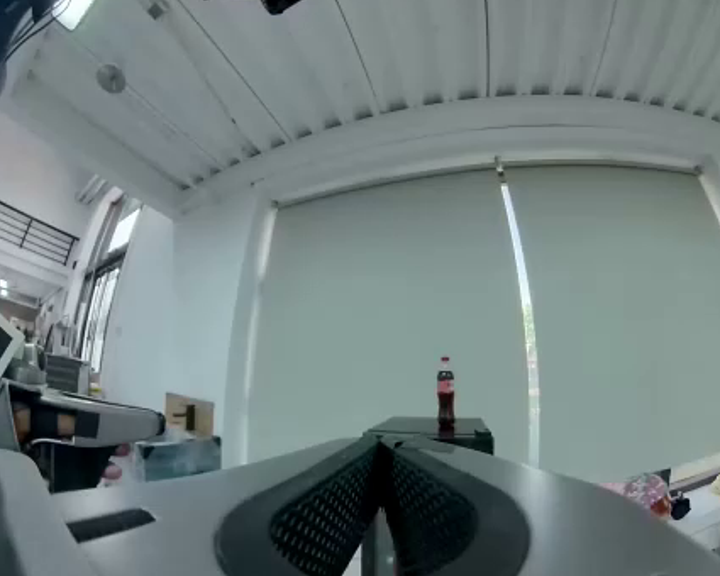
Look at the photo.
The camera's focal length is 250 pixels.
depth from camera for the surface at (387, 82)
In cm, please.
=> Maybe 134.6 cm.
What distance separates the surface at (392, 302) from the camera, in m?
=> 1.411 m from the camera.
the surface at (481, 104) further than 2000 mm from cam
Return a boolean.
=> False
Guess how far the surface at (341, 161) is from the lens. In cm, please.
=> 167.1 cm, roughly.
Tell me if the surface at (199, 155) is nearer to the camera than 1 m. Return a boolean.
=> False
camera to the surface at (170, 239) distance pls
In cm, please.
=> 220.8 cm.
